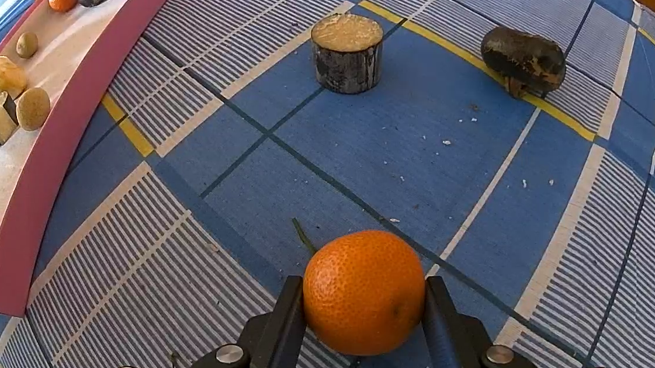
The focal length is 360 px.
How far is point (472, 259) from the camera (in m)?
0.14
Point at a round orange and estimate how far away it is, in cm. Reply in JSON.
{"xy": [363, 284], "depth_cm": 10.0}
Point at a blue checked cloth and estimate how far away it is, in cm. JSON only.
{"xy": [635, 221], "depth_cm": 14.4}
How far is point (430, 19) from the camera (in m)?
0.20
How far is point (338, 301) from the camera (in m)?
0.10
